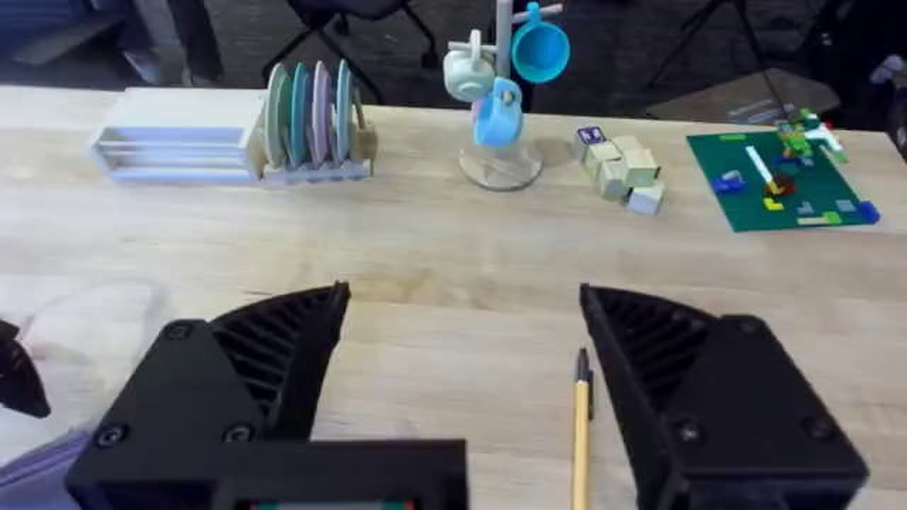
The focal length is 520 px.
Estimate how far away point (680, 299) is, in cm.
52.0
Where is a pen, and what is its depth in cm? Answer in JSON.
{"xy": [584, 374], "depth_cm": 46.0}
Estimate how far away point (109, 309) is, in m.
0.517
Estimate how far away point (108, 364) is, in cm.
48.0
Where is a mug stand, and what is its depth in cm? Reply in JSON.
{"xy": [499, 169], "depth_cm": 62.7}
